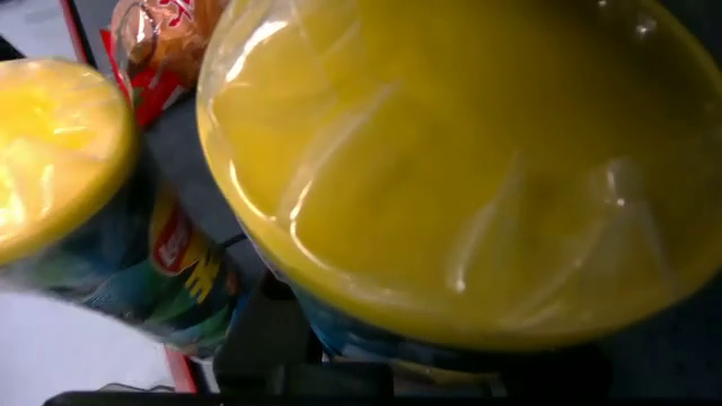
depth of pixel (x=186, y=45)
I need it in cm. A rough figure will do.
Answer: 35
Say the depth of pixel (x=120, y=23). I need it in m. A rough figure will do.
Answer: 0.36
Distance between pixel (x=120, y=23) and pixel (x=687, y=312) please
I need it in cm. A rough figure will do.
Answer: 53
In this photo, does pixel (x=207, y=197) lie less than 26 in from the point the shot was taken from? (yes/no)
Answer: yes
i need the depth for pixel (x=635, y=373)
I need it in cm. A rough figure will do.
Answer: 26
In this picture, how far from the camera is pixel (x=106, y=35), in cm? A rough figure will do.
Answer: 43
